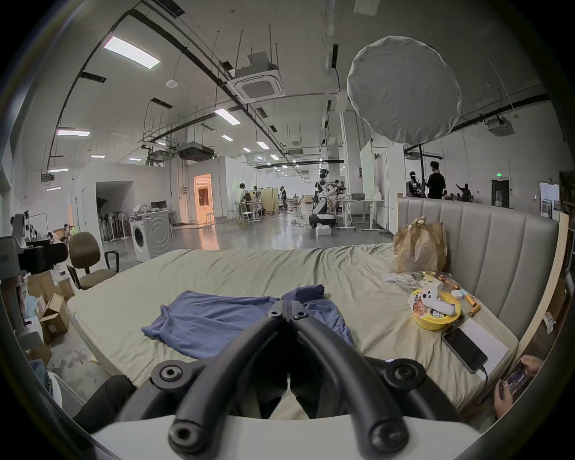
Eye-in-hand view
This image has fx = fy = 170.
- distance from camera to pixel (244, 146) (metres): 7.48
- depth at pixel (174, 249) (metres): 2.69
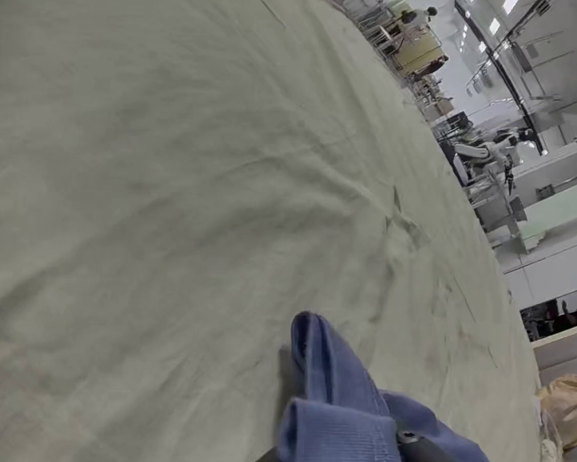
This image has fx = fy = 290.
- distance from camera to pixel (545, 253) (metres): 2.70
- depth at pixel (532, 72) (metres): 4.95
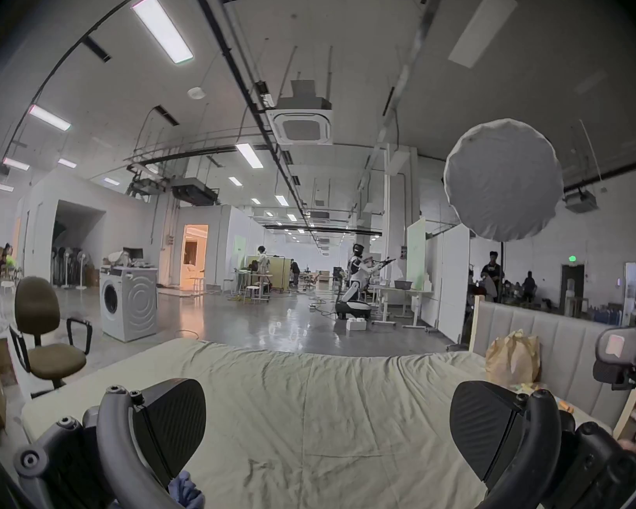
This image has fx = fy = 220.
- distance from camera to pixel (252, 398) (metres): 0.67
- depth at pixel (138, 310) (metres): 1.98
